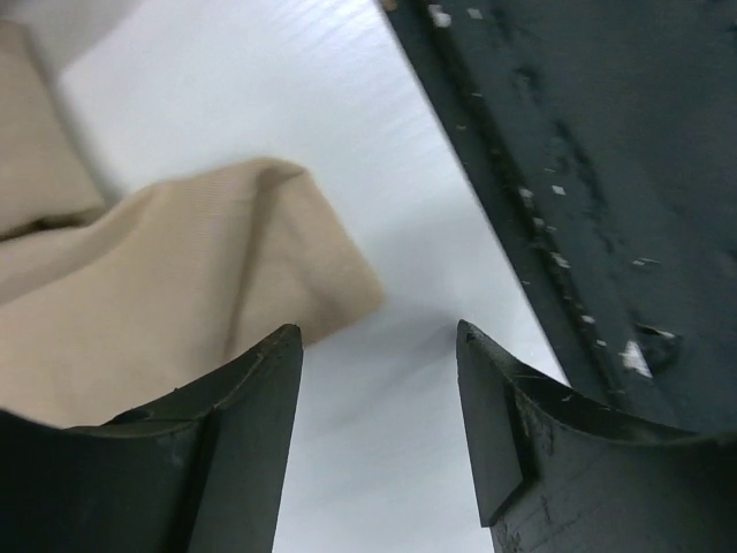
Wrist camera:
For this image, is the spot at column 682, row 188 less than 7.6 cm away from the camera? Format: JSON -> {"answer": false}
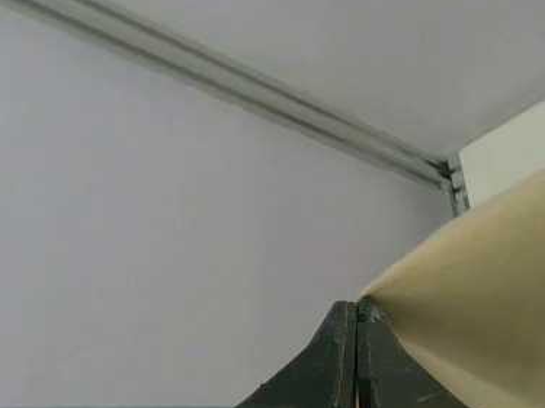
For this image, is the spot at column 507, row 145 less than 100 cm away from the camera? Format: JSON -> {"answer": true}
